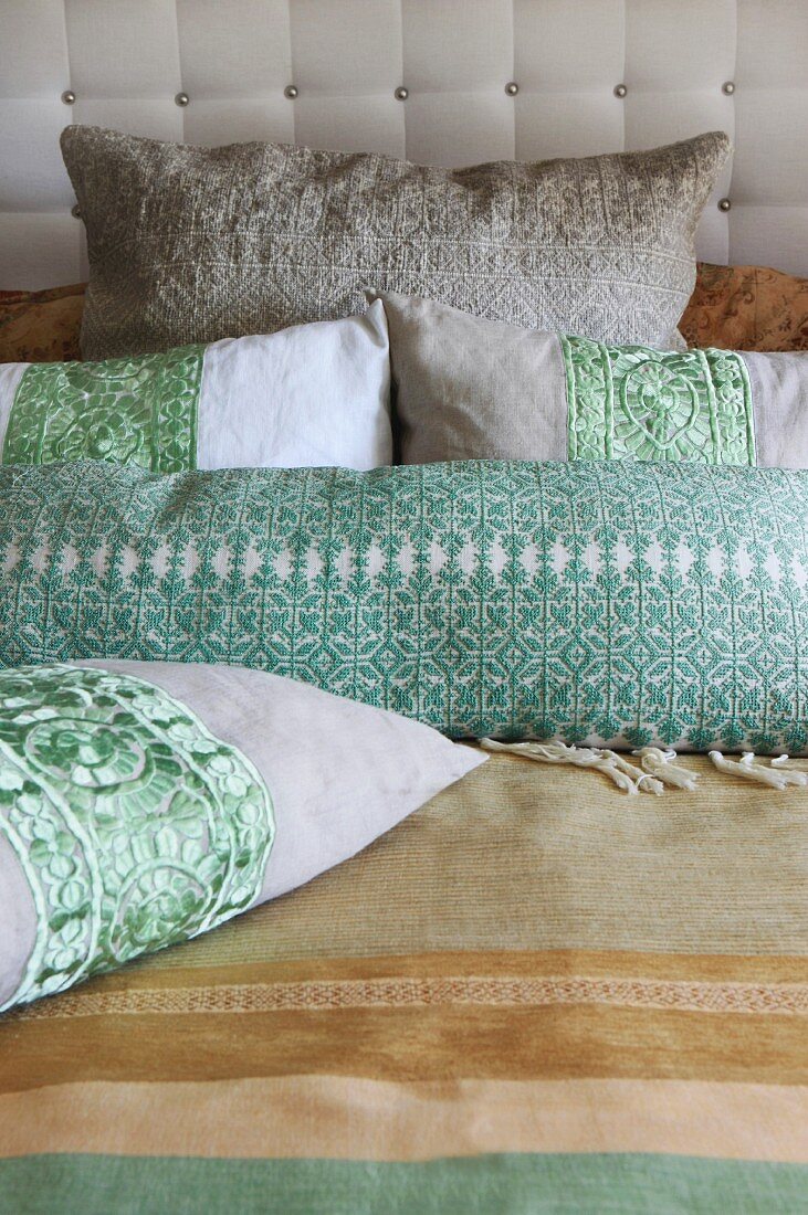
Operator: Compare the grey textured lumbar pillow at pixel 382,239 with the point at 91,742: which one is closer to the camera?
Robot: The point at 91,742
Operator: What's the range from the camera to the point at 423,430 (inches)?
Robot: 60.3 in
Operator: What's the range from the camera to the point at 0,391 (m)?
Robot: 1.514 m
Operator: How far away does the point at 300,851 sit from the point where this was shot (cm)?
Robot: 108.9 cm
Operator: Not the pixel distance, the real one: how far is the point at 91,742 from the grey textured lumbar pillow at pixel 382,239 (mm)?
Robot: 841 mm
